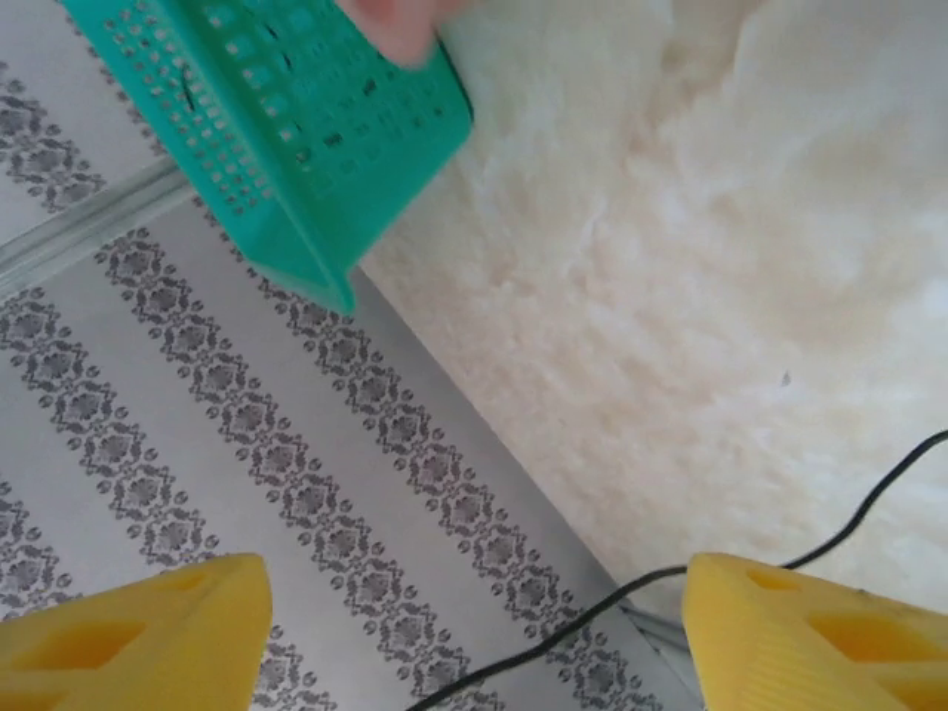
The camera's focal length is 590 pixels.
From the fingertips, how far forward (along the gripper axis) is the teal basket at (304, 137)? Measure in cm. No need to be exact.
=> 16 cm.
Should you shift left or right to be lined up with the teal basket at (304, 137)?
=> Left.
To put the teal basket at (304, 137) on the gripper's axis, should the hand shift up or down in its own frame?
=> Up.
